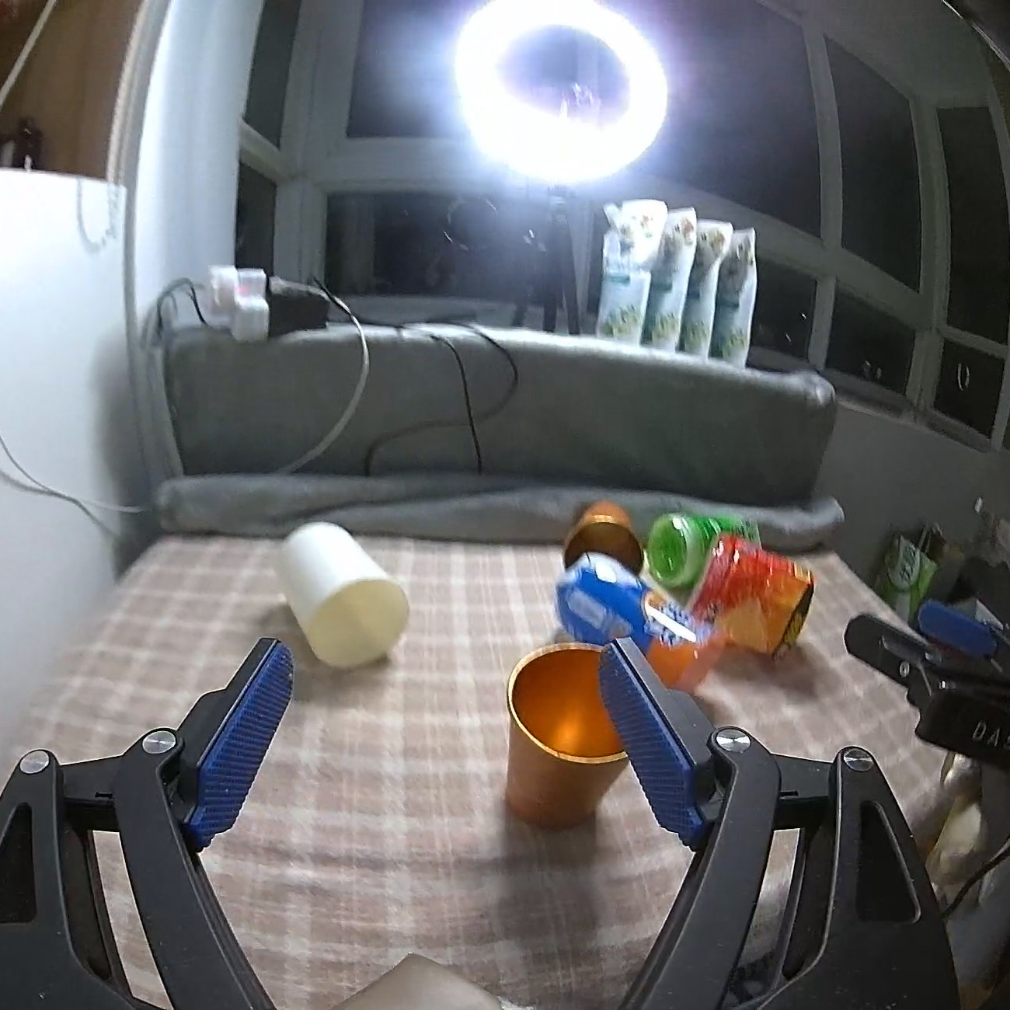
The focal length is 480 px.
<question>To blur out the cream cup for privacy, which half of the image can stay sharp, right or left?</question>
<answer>Right</answer>
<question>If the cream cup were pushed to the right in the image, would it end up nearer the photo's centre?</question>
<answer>Yes</answer>
